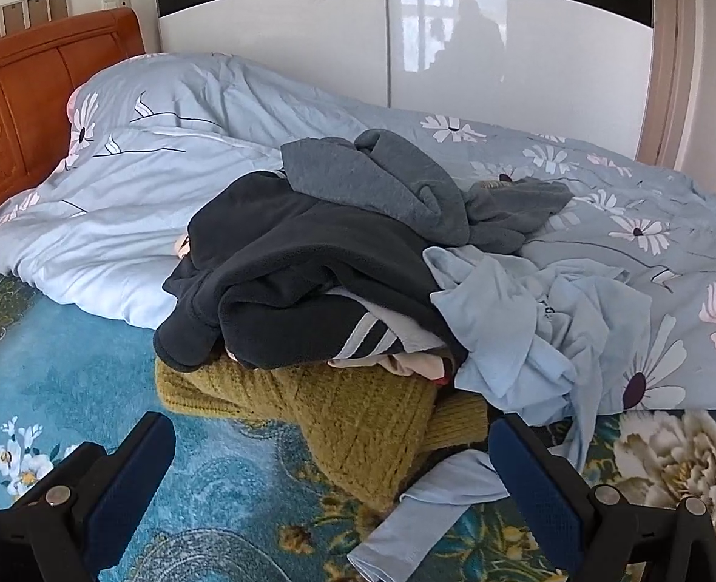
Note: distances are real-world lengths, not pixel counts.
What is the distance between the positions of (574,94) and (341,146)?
120.3cm

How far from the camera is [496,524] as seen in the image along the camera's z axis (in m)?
0.242

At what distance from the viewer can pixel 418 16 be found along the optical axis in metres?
1.068

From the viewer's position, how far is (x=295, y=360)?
23.5cm

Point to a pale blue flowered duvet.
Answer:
(696, 286)

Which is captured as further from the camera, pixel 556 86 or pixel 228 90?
pixel 556 86

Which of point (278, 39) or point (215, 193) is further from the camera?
point (278, 39)

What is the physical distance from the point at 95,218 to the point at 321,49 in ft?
3.664

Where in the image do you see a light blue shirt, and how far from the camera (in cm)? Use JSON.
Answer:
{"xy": [513, 329], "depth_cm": 25.2}

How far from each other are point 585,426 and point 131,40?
171.2cm

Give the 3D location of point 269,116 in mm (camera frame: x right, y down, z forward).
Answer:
(-195, -400, 771)

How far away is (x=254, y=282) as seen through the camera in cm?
24.2

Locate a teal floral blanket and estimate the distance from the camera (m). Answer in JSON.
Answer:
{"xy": [57, 353], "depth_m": 0.390}

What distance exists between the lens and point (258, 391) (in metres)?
0.291

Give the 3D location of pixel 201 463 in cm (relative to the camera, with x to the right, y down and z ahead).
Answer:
(-14.0, 15.6, 29.1)

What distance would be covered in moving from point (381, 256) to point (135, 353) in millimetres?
336

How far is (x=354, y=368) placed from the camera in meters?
0.266

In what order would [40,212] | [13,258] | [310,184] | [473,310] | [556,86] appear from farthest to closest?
[556,86] → [40,212] → [13,258] → [310,184] → [473,310]

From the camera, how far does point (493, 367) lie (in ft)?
0.819

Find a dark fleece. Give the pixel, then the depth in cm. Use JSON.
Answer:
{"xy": [282, 267], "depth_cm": 24.2}

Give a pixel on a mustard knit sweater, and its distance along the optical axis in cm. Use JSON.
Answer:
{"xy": [331, 413], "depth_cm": 25.8}

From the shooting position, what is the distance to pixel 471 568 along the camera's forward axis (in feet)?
0.707
